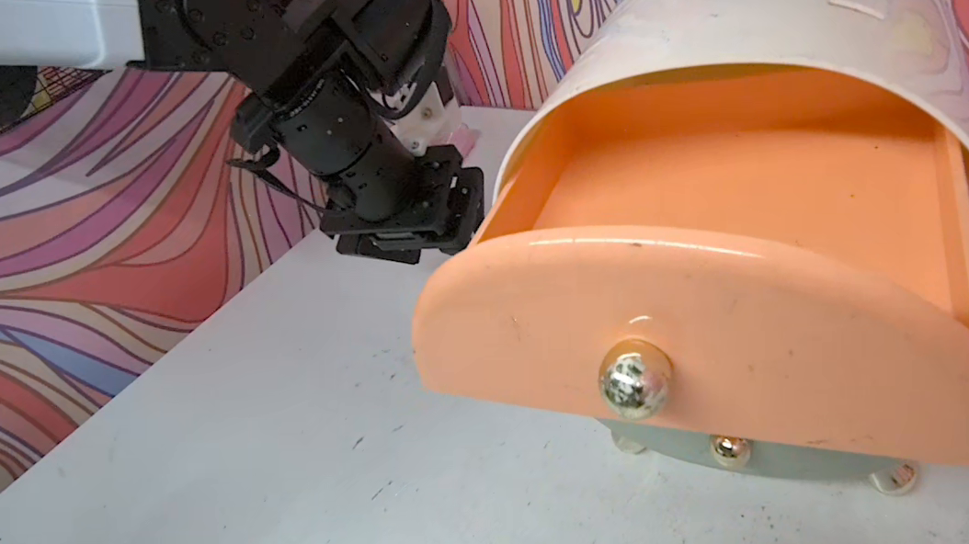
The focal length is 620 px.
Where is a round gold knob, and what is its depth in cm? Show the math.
Position in the image: (634, 366)
Edge pixels: (622, 417), (647, 343)
Apparent size = √((647 - 622)² + (417 - 343)²) = 78 px
Real size ≈ 2.3 cm
Depth = focal length × real size / apparent size = 620 × 2.3 / 78 = 18.3 cm
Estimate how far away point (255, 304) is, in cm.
69.8
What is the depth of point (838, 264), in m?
0.160
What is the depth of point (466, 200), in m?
0.468
